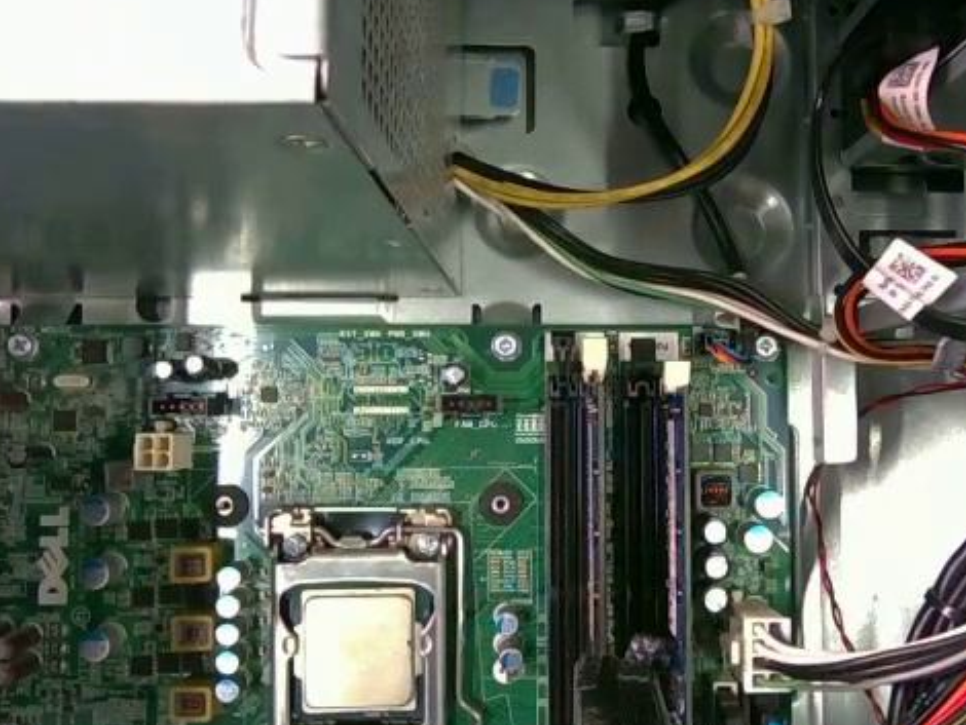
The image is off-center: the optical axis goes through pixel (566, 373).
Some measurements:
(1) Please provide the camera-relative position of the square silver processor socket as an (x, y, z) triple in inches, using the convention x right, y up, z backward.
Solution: (-2.2, -3.0, -8.5)
